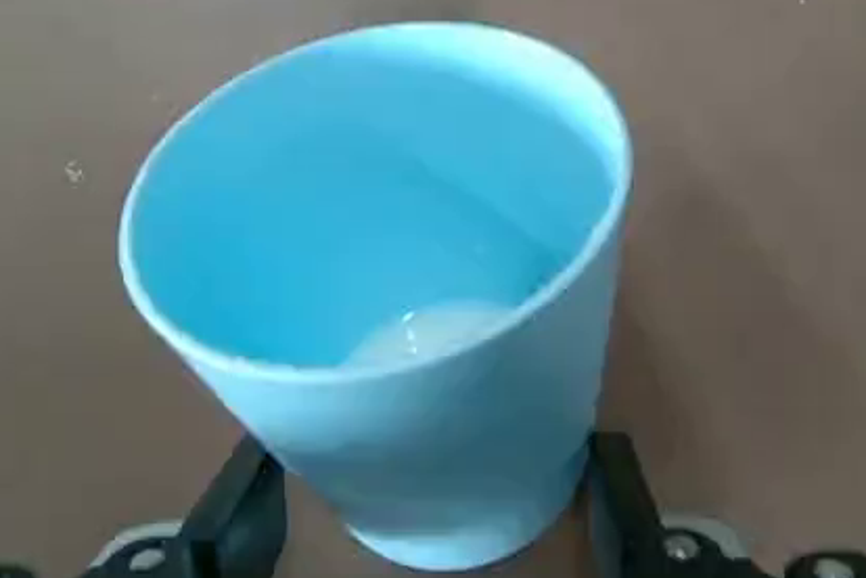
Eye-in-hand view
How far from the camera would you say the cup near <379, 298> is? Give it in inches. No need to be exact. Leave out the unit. 7
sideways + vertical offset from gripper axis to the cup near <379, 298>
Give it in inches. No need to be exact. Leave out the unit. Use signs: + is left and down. (1, -1)
